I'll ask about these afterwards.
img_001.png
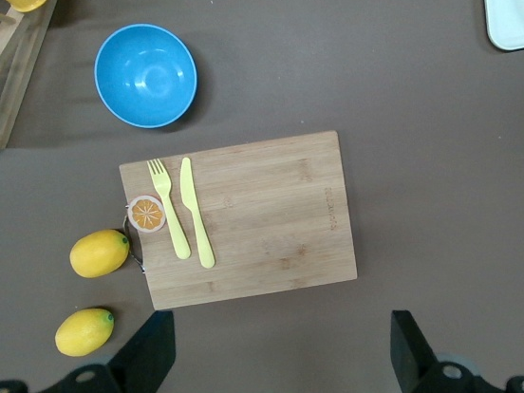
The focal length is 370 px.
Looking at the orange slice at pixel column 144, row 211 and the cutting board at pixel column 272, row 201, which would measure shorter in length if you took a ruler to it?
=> the orange slice
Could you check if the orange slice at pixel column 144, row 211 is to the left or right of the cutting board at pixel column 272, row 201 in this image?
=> left
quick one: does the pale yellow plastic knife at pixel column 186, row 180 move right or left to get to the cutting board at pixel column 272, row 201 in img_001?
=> right
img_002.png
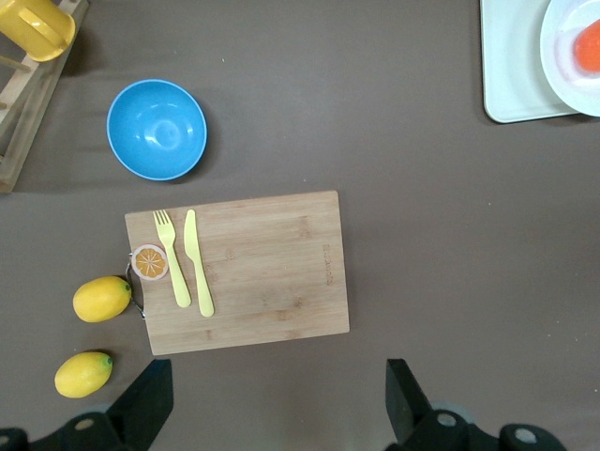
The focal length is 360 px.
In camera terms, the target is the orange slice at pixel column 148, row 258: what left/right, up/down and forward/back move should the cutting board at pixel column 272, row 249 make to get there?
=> 19.1 cm left, 1.4 cm down and 1.3 cm back
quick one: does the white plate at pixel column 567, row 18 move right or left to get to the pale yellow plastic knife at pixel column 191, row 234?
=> left
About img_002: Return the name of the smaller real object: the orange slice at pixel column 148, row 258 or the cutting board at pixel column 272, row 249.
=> the orange slice
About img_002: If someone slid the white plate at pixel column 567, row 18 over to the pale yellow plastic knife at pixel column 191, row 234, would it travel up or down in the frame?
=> down
